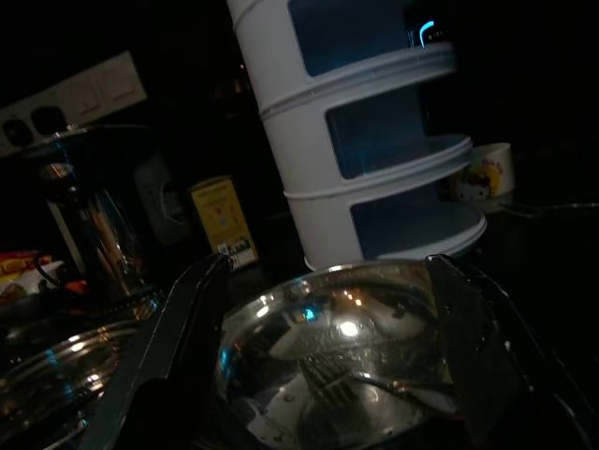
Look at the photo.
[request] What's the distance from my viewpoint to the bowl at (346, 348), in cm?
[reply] Maybe 23.1 cm.
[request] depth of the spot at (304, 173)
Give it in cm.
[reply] The spot at (304, 173) sits about 43.1 cm away.
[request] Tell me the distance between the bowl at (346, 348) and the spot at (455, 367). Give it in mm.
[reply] Around 150 mm.
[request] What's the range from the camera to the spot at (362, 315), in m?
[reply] Roughly 0.251 m.
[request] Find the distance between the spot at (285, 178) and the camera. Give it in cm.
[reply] Around 46.8 cm.
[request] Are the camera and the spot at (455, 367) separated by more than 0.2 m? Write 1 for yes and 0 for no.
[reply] 0
